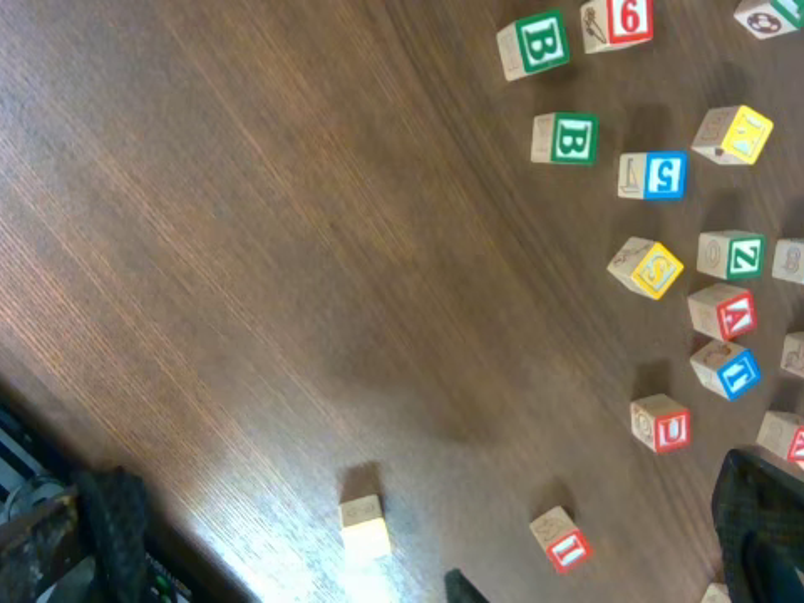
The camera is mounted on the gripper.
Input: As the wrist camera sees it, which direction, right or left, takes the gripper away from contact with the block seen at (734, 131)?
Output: Left.
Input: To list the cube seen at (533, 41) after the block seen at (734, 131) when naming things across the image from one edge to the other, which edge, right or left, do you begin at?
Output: Right.
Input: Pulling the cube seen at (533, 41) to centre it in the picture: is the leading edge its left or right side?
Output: Left.
